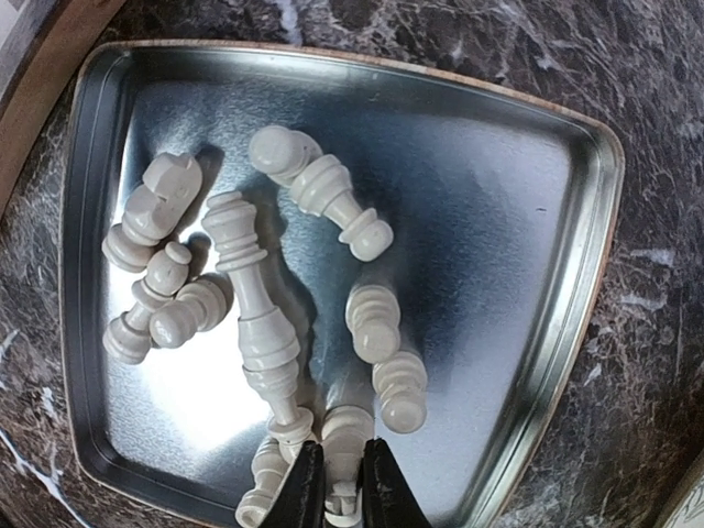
### How far into the scene is the spot at (114, 303), counting from the camera (mm)?
117 millimetres

### Tell me how far it is between the spot at (114, 303) and the spot at (129, 494). Answer in mm.
80 millimetres

### The spot at (129, 494) or the spot at (327, 497), which one's closer?
the spot at (327, 497)

### How much distance separates the camera from the spot at (168, 145) (mm)?
106 millimetres

### Estimate the distance between the camera and the spot at (175, 429). Answer in mm.
125 millimetres

